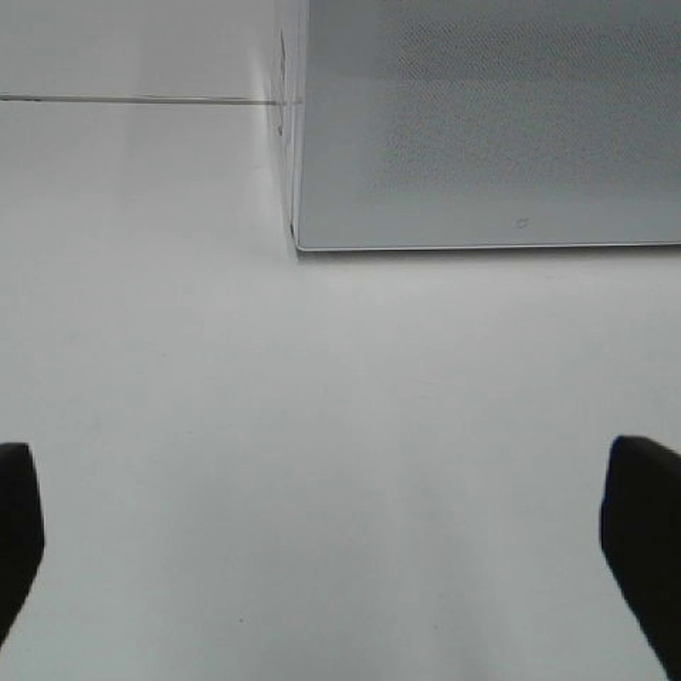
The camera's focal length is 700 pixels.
* **lateral move to align with the microwave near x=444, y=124:** right by 83 mm
* **the microwave along-axis distance ahead of gripper:** 369 mm
* **gripper-frame up/down to the microwave:** up by 23 mm
